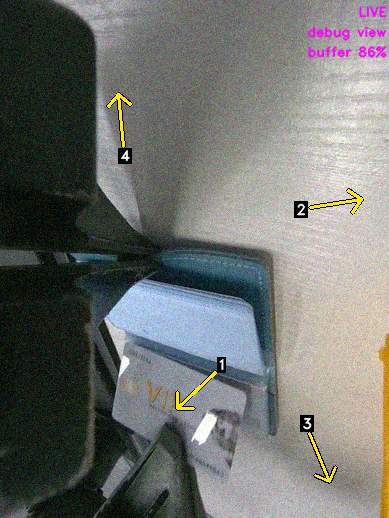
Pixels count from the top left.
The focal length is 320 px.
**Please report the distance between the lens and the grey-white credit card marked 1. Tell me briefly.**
Depth: 0.189 m.

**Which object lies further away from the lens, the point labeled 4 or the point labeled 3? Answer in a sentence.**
The more distant is the point labeled 3.

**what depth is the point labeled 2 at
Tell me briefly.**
Somewhere near 0.091 m.

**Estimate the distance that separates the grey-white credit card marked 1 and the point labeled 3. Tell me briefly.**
About 0.133 m.

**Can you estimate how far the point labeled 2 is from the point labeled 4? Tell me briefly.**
Somewhere around 0.084 m.

